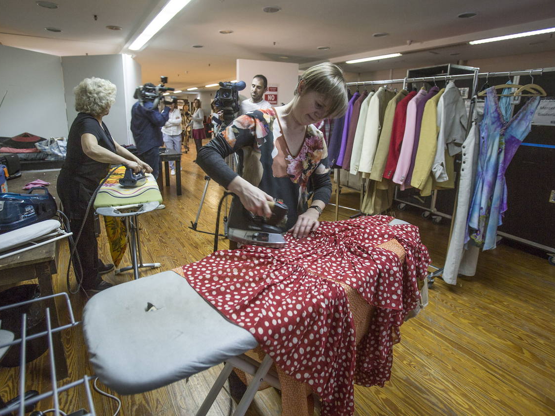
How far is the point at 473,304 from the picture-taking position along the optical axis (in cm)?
222

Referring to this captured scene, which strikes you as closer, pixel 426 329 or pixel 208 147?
pixel 208 147

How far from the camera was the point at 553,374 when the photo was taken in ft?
5.39

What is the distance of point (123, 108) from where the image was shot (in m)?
5.87

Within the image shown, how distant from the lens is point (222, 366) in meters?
1.68

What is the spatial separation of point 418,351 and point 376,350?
0.77 m

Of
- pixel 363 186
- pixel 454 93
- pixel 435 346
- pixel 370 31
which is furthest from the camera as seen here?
pixel 370 31

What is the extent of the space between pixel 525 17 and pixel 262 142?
17.1ft

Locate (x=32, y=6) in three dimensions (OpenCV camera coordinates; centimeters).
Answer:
(-307, -253, 396)

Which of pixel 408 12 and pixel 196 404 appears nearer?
pixel 196 404

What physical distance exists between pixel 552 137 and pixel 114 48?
7.70 m

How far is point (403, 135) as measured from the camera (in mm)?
2547

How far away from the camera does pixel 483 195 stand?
2.19 m

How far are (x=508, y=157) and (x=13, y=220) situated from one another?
9.33 feet

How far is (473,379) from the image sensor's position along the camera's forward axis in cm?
159

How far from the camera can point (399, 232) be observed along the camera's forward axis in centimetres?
120

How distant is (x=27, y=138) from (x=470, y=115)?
4667mm

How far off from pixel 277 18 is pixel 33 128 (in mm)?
4416

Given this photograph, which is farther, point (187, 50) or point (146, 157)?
point (187, 50)

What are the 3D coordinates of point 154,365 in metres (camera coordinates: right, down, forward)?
(-0.22, 0.29, 0.58)

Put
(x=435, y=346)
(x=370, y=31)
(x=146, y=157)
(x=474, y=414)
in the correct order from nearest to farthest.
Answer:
(x=474, y=414), (x=435, y=346), (x=146, y=157), (x=370, y=31)

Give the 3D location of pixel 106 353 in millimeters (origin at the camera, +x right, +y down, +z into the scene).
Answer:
(-321, 274, 594)

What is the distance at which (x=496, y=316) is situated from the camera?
6.87 feet
